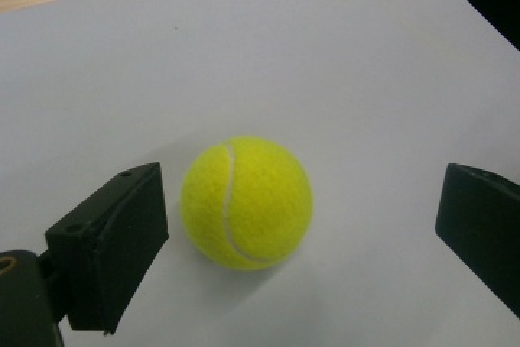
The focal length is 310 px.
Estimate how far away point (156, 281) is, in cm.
16.7
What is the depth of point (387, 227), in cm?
22.4
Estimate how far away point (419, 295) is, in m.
0.210
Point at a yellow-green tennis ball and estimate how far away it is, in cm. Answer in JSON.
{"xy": [246, 203], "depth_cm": 13.1}
